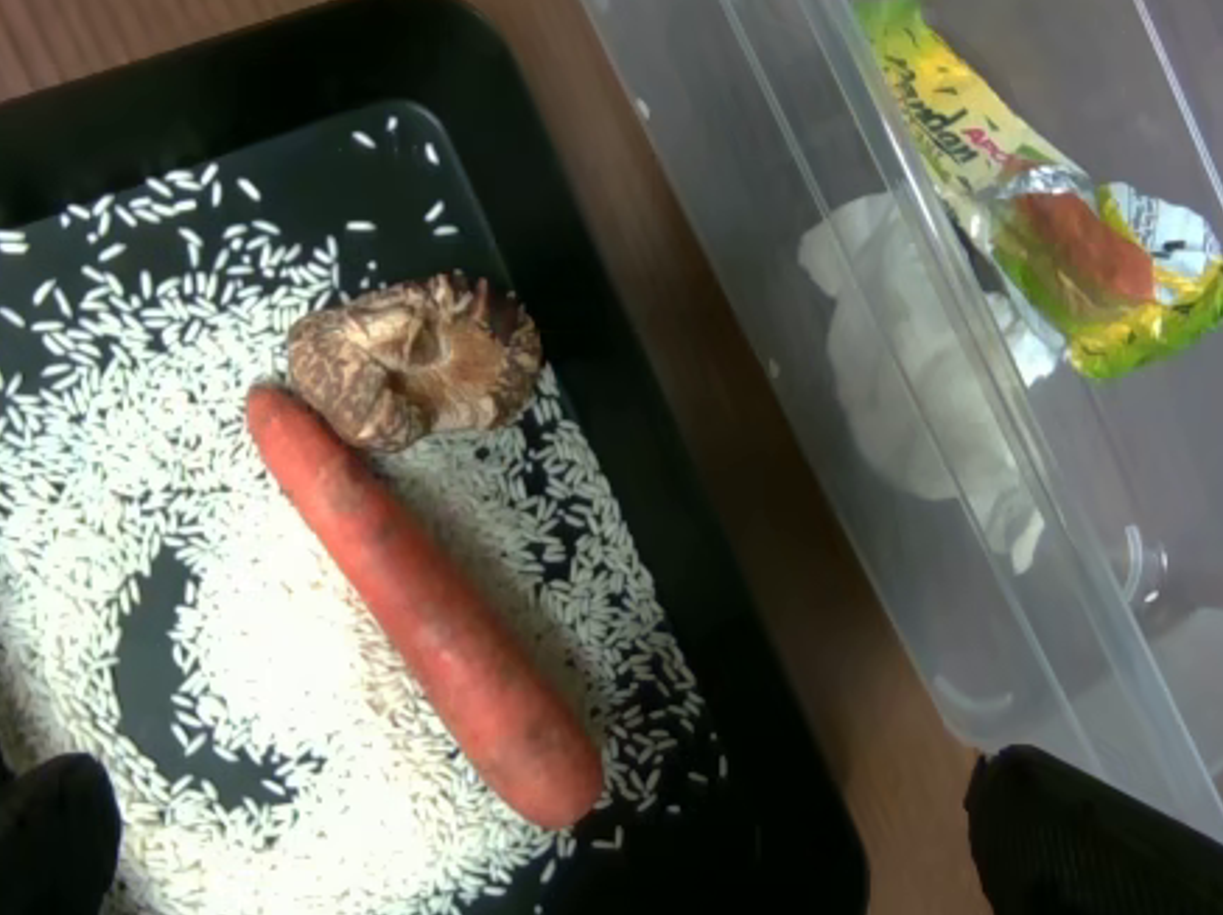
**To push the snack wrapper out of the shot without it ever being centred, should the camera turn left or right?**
Left.

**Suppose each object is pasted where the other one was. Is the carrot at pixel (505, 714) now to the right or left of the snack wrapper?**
Right.

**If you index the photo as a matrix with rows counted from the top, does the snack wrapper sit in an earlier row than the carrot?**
Yes.

